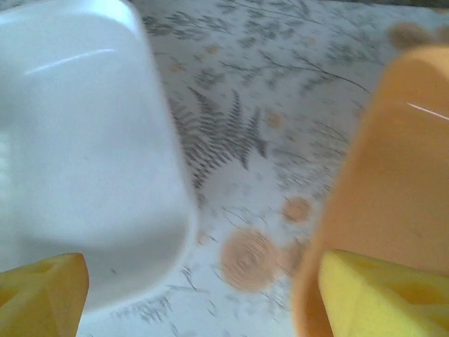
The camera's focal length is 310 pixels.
(1) If this photo were printed as a transparency, would the orange tub at pixel 394,189 appear on the right or left when viewed face-down?
Solution: Left.
(2) To move the white tub at pixel 56,143 away from the middle of the image, do I slide it right or left?
Solution: Left.
